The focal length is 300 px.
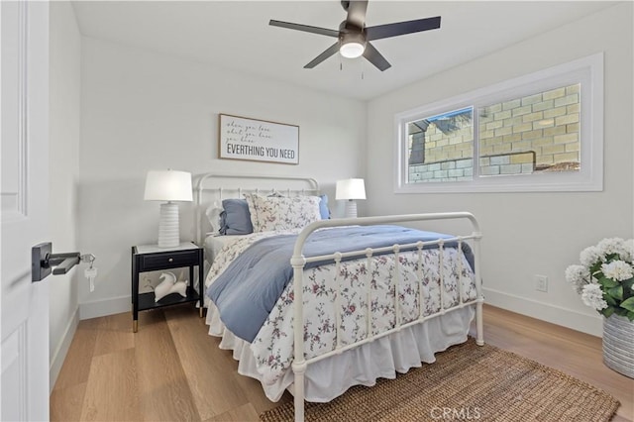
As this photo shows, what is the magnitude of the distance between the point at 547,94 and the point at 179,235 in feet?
11.4

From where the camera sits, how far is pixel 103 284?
2570 millimetres

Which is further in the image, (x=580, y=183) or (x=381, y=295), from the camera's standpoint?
(x=580, y=183)

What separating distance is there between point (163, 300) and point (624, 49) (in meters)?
3.88

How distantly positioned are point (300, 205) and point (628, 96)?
8.31 feet

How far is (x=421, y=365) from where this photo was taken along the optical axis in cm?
177

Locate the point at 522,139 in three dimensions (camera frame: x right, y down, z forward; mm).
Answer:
(1843, -644, 2703)

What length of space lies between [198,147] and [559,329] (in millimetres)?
3476

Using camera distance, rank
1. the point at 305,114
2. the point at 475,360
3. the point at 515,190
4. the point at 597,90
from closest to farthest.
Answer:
the point at 475,360, the point at 597,90, the point at 515,190, the point at 305,114

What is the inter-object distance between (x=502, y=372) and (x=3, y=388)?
2086 millimetres

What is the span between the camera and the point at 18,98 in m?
0.53

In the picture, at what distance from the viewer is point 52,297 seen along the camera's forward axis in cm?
169

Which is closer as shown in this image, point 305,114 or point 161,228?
point 161,228

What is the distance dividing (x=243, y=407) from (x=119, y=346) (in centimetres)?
115

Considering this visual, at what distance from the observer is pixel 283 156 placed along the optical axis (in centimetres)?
346

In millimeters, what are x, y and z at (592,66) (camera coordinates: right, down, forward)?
(2052, -1072, 2242)

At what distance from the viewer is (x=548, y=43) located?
2.47 metres

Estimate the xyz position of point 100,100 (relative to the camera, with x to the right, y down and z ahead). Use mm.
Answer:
(-1826, -932, 2543)

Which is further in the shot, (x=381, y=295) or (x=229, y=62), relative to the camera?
(x=229, y=62)

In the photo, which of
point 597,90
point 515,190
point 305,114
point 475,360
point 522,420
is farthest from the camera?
point 305,114

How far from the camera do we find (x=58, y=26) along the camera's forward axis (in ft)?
5.97

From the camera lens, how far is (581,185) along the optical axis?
7.53ft

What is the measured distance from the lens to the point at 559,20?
232cm
